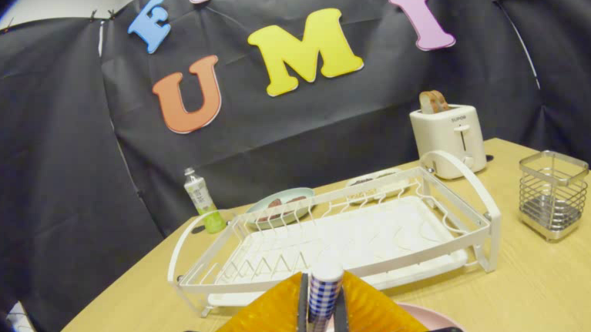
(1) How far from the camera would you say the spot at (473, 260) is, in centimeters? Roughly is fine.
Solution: About 22 cm from the camera.
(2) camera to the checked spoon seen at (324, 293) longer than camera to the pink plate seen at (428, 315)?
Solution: No.
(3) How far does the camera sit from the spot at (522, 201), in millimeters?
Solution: Looks like 250 mm.
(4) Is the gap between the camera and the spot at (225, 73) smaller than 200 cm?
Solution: Yes.
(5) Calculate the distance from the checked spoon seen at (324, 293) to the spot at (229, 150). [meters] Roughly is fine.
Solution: Roughly 0.83 m in a straight line.
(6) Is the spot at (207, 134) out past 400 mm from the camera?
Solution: Yes.
